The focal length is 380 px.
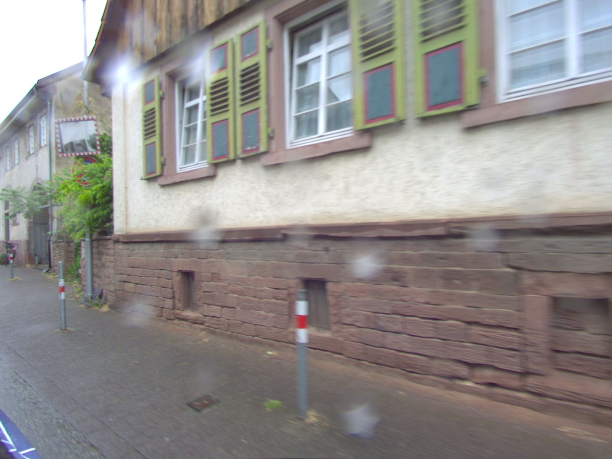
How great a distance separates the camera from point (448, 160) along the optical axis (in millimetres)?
3138

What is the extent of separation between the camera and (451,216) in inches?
123

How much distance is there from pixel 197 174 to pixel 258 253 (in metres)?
1.54

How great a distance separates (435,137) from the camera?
3201 millimetres

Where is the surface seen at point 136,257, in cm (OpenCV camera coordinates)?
(-277, 45, 621)

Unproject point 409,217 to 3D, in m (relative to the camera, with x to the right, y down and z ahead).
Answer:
(0.90, -0.10, 3.35)

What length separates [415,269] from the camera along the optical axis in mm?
3232

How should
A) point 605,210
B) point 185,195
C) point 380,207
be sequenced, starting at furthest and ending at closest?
point 185,195, point 380,207, point 605,210

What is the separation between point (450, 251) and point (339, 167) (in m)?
1.32

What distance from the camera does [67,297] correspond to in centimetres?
892

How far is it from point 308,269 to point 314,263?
115mm

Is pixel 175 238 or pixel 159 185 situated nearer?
pixel 175 238

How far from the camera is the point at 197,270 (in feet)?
16.9

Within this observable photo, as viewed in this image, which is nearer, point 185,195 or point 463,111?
point 463,111

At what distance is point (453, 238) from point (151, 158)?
4718mm

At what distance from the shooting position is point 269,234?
4333 millimetres

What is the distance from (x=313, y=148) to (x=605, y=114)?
234 cm

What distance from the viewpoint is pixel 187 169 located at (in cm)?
568

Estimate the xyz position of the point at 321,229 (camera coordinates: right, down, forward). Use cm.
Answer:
(15, 0, 385)

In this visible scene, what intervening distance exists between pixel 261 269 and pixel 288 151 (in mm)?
1346

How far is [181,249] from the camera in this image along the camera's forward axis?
5.36 m

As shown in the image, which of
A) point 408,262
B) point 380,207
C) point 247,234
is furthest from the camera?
point 247,234

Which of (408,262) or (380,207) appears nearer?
(408,262)
